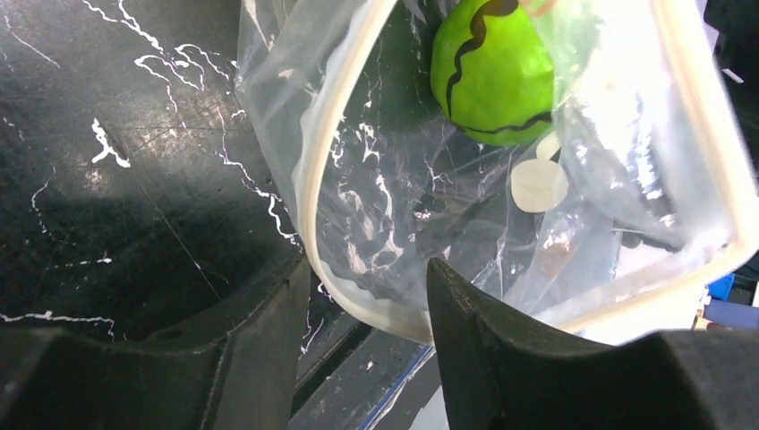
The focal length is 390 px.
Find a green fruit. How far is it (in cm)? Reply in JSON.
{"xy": [491, 72], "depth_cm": 17.7}
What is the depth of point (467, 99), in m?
0.191
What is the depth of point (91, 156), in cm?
11.4
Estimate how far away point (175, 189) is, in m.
0.134
